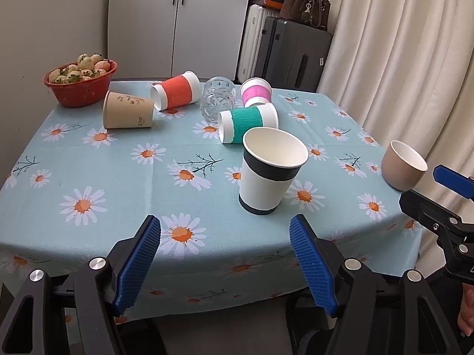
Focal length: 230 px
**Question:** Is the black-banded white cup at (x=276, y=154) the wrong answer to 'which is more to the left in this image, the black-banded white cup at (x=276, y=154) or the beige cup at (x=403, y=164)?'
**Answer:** No.

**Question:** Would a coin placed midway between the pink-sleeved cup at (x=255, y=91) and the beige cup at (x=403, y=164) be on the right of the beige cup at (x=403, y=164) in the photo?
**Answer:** No.

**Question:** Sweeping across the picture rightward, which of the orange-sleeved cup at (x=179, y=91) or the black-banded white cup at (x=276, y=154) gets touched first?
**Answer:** The orange-sleeved cup.

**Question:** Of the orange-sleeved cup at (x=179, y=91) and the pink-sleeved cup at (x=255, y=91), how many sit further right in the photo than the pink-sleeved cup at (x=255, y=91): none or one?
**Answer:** None.

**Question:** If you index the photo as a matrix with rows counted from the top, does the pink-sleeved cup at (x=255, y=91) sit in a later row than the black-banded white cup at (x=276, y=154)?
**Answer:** No.

